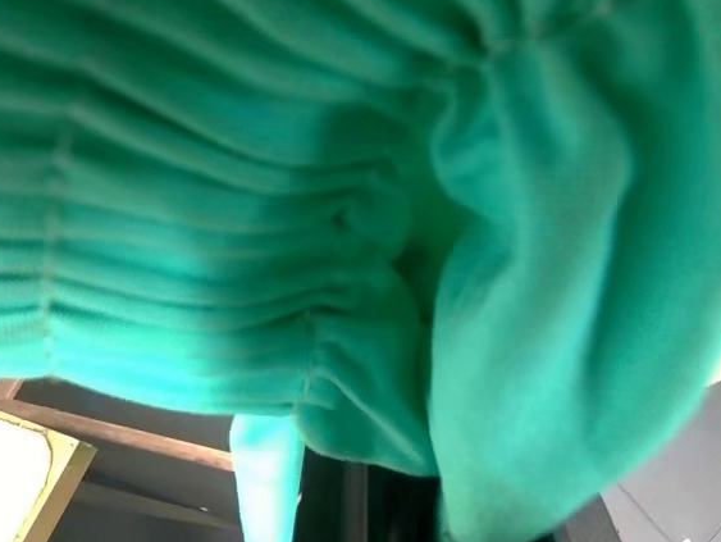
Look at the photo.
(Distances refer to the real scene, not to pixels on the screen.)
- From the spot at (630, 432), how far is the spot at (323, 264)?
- 5.8 centimetres
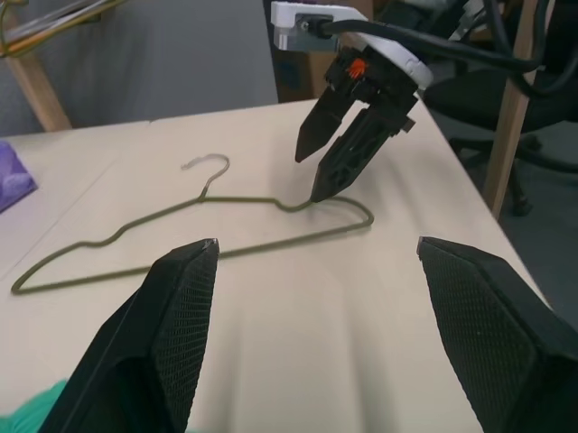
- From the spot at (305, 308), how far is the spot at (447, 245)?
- 13.3 centimetres
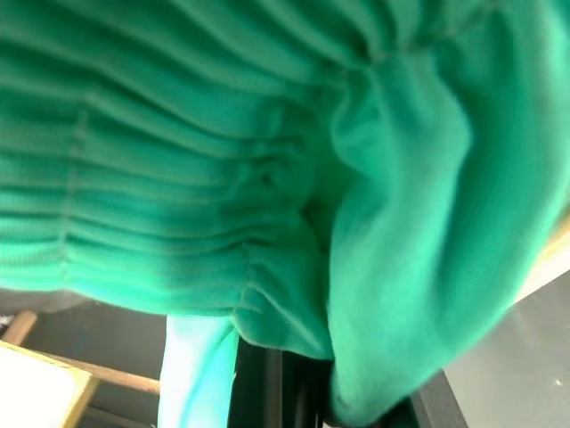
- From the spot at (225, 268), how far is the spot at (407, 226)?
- 4.3 centimetres
